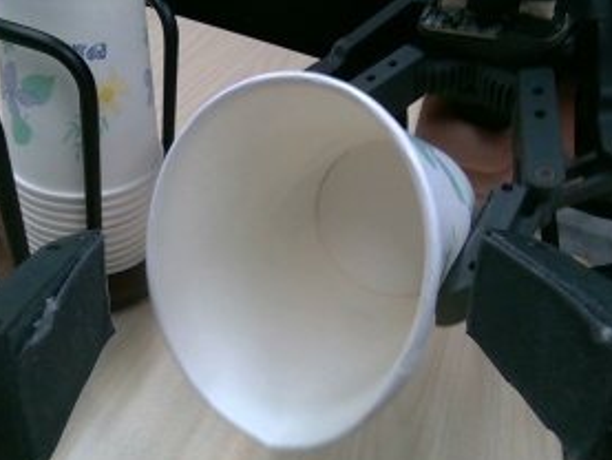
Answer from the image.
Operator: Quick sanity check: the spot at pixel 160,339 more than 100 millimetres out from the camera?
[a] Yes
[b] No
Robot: a
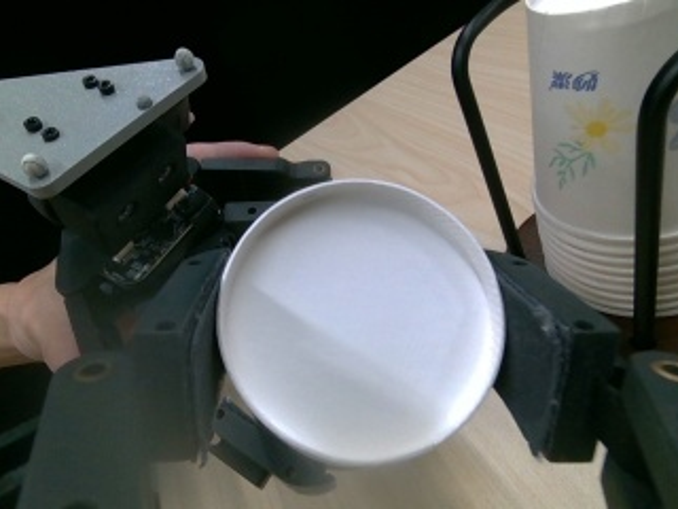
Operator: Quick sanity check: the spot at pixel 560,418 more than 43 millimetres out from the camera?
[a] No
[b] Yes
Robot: b
